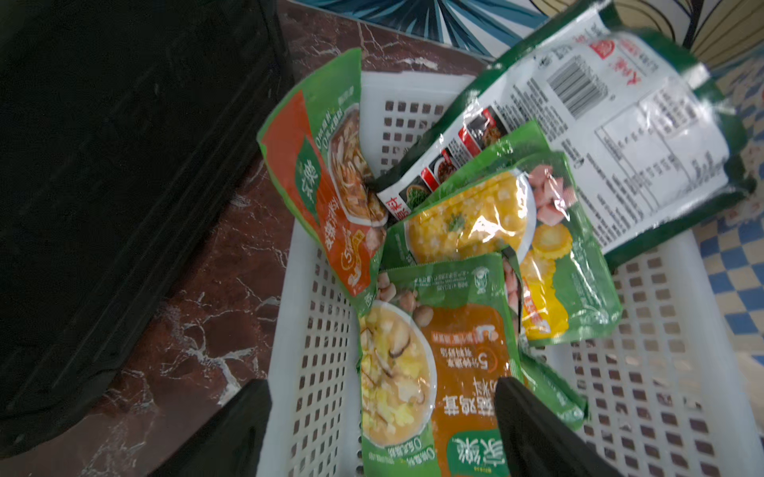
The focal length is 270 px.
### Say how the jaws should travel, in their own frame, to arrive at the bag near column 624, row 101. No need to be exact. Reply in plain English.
Move the gripper 14 cm right, 8 cm up and 11 cm forward.

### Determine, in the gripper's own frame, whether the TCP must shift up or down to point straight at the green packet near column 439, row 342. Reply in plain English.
It's down.

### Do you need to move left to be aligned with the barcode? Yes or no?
No.

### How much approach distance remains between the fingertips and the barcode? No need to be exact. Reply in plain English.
Looks like 13 cm.

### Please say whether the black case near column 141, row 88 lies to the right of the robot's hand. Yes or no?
No.

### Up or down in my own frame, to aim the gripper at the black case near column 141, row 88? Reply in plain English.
It's up in the gripper's frame.

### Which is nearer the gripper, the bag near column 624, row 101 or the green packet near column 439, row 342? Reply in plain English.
The closer one is the green packet.

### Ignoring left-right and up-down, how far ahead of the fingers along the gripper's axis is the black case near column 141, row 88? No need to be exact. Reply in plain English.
I'd say 12 cm.

